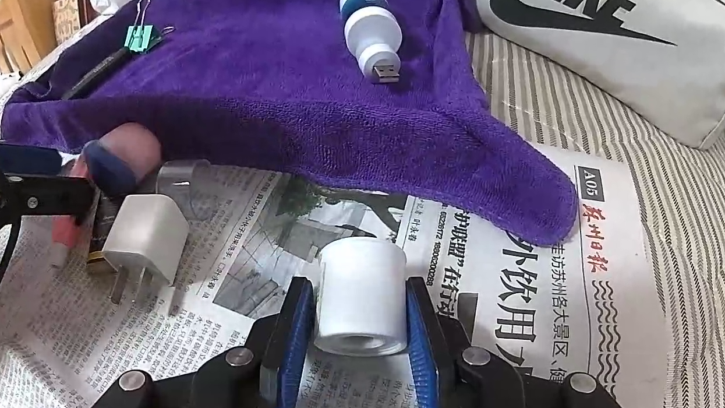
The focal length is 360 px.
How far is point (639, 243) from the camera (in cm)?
12.4
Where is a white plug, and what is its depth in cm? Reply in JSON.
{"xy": [147, 236], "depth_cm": 11.6}
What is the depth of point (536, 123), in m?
0.192
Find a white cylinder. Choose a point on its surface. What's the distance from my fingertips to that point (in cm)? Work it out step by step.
Where the fingertips would meet: pixel (360, 296), depth ≈ 12.9 cm
White cylinder: pixel (361, 289), depth ≈ 10.3 cm
Ahead = object depth - fingertip depth = 10.3 - 12.9 = -2.6 cm
Right of the fingertips ≈ 0.0 cm
Down from the fingertips ≈ -1.0 cm
Straight-line distance = sqrt(ahead^2 + right^2 + down^2) = sqrt((-2.6)^2 + 0.0^2 + (-1.0)^2) = 2.8 cm
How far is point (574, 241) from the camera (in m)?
0.132
